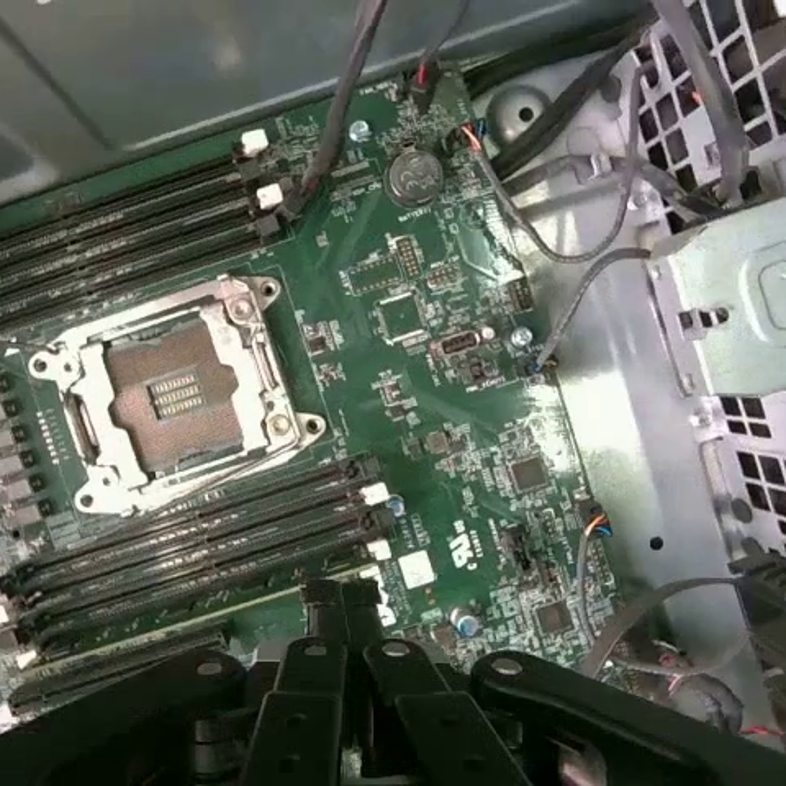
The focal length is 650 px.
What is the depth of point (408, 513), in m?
0.255
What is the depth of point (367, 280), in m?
0.252
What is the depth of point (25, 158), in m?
0.227
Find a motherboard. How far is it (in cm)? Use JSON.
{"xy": [100, 413], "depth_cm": 24.9}
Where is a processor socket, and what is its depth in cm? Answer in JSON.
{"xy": [176, 400], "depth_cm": 25.1}
